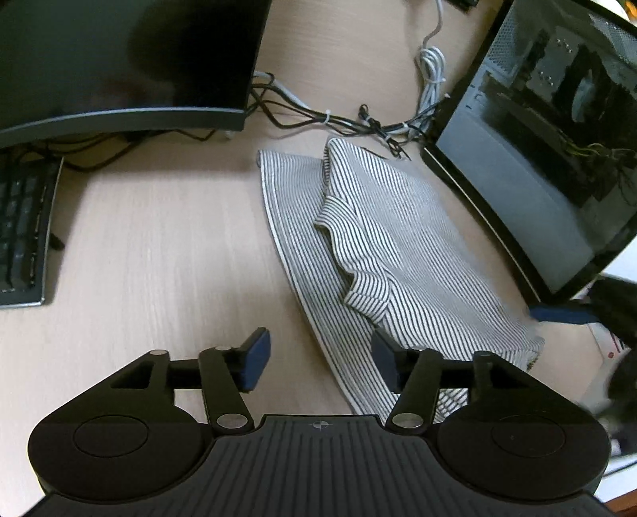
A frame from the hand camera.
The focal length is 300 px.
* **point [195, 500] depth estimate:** 1.4 inches
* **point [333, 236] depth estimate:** 10.4 inches
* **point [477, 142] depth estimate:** 15.4 inches
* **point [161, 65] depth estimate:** 6.0 inches
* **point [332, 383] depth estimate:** 8.3 inches
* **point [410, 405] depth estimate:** 2.6 inches
